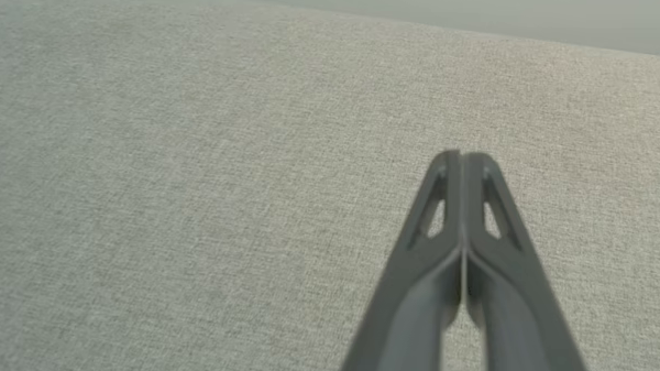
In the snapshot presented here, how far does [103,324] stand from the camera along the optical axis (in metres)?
0.26

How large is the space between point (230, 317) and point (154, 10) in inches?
12.33

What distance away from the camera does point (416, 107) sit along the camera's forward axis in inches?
13.55

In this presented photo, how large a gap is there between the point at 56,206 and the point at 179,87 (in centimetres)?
10.6

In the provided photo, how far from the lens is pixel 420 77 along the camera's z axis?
37.0 centimetres

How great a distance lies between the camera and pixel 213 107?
355 millimetres

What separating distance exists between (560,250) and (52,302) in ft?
0.76

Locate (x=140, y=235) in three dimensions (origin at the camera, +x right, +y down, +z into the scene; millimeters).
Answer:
(-89, 23, 288)

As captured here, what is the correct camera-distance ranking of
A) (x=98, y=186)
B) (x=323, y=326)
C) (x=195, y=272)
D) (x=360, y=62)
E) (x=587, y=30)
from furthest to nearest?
(x=587, y=30) > (x=360, y=62) > (x=98, y=186) > (x=195, y=272) > (x=323, y=326)

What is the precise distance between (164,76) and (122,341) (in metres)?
0.19

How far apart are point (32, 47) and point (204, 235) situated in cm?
24.0

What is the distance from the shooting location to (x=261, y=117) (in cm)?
34.3

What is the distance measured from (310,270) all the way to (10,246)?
0.14 meters

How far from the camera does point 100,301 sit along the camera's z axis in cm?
26.5

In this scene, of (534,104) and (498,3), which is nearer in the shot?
(534,104)

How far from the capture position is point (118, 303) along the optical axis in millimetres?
263

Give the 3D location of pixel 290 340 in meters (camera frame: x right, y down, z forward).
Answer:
(-0.015, 0.064, 0.242)

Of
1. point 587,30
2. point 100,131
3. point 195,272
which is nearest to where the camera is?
point 195,272

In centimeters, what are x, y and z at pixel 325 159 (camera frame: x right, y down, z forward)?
(-0.2, -1.5, 31.3)

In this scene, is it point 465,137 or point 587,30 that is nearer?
point 465,137

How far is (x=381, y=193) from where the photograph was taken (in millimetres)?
291

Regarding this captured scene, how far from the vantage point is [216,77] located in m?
0.38

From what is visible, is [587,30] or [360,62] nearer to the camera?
[360,62]
